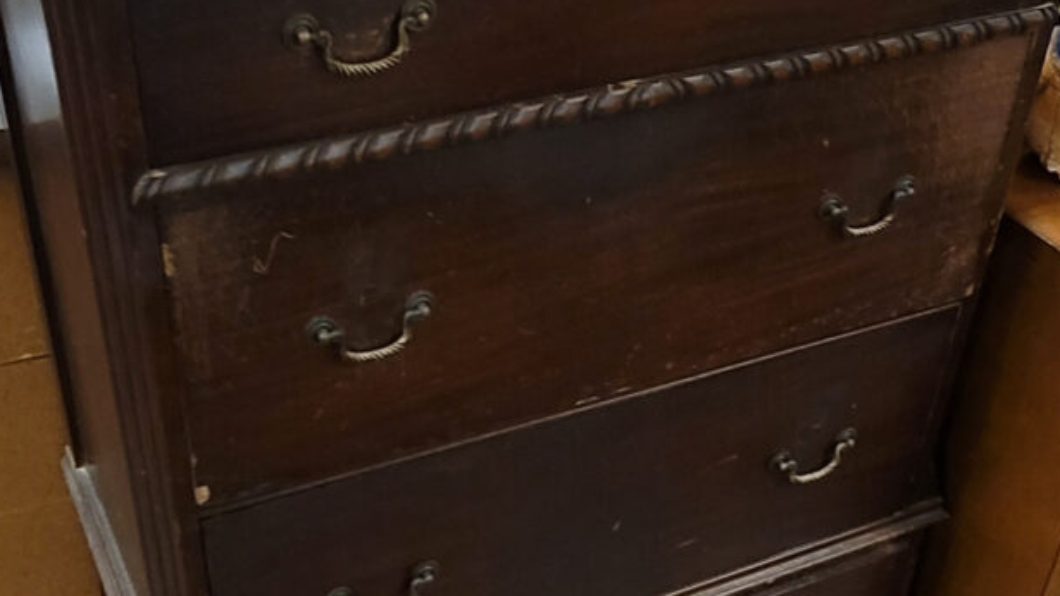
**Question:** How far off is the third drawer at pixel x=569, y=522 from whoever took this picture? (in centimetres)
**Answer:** I'd say 184.7 centimetres.

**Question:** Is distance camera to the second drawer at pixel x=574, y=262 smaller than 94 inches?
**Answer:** yes

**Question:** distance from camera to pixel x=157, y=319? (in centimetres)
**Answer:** Somewhere near 152.4 centimetres.

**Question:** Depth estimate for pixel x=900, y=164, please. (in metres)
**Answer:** Close to 1.785 metres.

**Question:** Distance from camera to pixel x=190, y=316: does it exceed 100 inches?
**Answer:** no

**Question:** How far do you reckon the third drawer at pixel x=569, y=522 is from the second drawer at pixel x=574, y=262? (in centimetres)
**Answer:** I get 30.5 centimetres.

